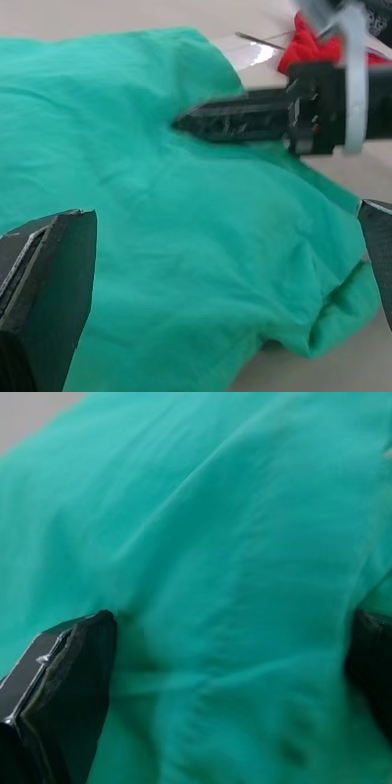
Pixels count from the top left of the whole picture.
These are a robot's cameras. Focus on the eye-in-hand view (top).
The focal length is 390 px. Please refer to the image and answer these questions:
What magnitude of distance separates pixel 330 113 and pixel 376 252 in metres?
0.15

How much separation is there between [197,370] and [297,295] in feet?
0.18

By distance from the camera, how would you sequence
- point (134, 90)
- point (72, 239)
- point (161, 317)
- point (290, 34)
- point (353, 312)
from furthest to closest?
1. point (290, 34)
2. point (134, 90)
3. point (353, 312)
4. point (161, 317)
5. point (72, 239)

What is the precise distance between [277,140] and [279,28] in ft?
1.17

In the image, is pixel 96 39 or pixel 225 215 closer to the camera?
pixel 225 215

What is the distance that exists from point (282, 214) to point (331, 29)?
11.5cm

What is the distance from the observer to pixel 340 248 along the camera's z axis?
0.20m

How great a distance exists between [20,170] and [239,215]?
10.1cm

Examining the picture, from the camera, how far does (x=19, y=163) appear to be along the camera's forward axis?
0.17m

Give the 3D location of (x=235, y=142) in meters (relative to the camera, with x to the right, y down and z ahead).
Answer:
(0.024, -0.033, 0.241)

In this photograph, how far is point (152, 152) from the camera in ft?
0.70

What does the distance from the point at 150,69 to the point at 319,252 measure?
0.15 meters

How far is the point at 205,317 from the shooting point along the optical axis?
14.1cm

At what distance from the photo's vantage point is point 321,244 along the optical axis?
199 mm

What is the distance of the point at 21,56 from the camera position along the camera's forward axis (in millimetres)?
230

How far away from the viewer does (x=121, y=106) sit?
0.22 meters

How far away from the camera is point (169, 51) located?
0.866 feet

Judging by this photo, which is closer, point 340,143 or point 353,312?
point 353,312

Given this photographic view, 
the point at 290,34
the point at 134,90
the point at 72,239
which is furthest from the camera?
the point at 290,34

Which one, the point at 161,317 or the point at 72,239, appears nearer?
the point at 72,239

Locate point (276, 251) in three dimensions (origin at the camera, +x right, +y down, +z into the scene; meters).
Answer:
(0.037, 0.025, 0.179)

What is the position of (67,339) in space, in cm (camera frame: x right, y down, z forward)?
(-2.5, 2.8, 7.4)

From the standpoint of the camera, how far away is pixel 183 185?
0.20 m
